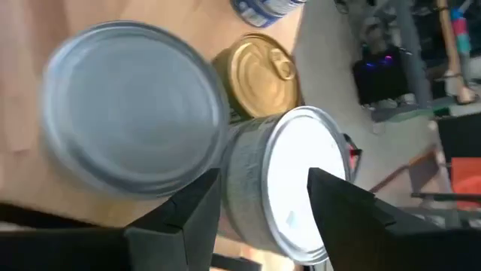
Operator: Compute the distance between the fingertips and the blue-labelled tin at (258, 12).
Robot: 246 mm
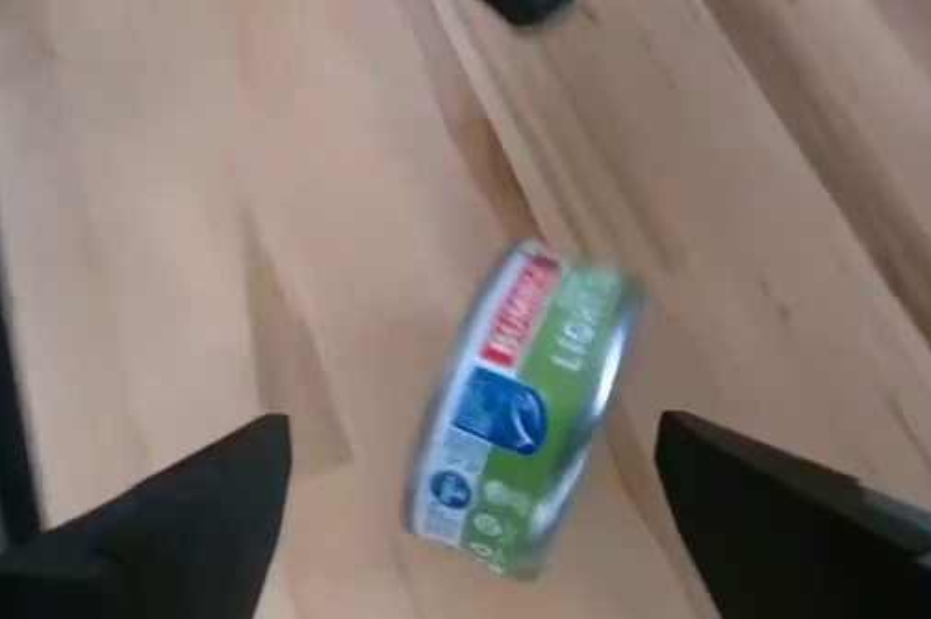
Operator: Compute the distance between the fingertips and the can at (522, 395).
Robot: 18 mm
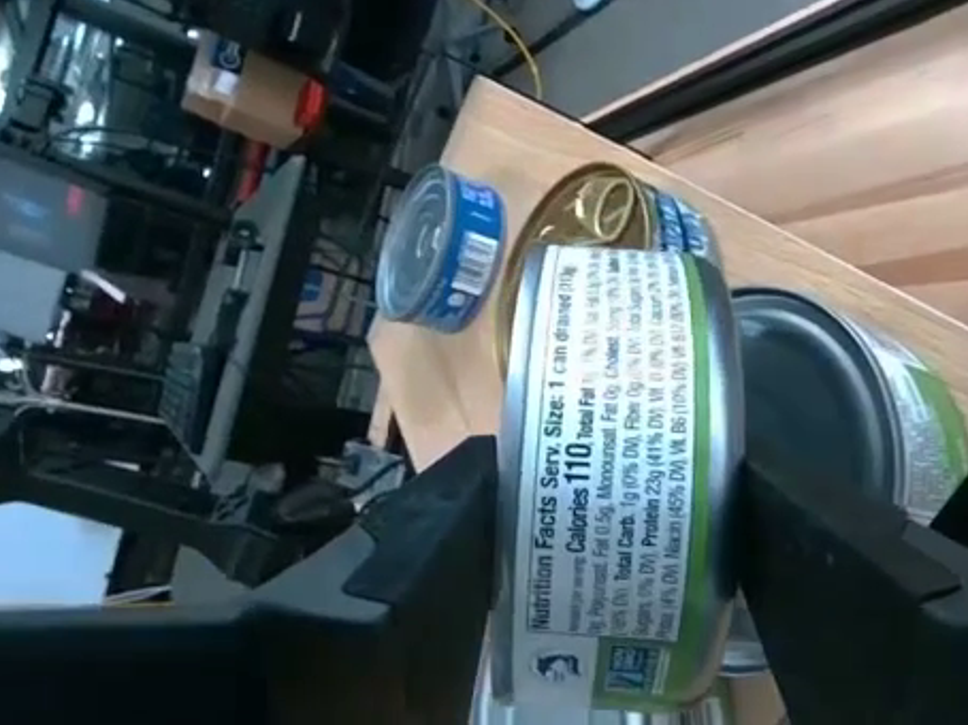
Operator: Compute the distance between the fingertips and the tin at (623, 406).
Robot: 18 mm
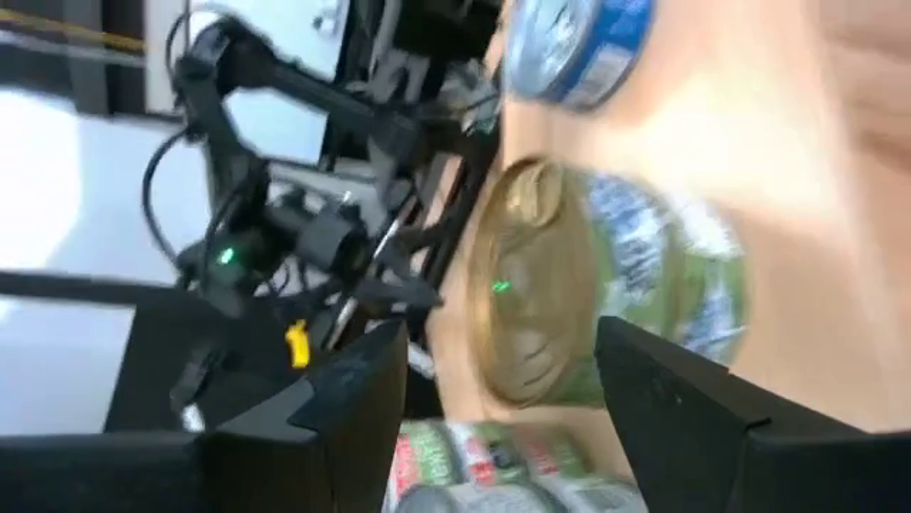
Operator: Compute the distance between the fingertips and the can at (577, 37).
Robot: 155 mm
